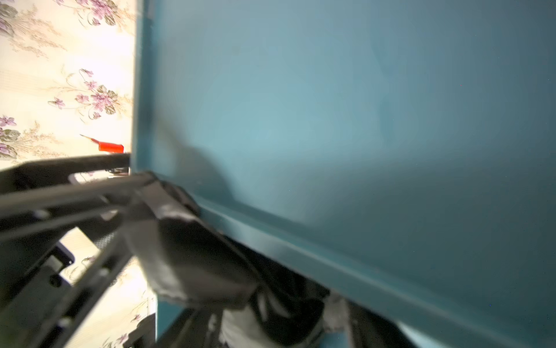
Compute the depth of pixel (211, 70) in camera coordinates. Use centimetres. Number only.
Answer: 7.5
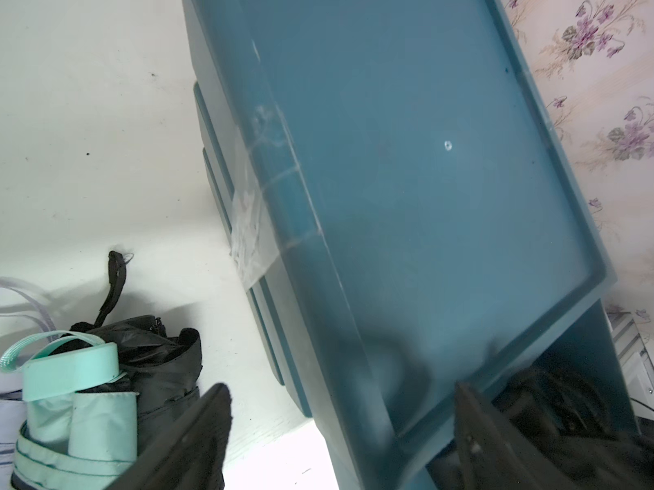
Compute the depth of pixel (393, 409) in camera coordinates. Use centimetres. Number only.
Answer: 10.0
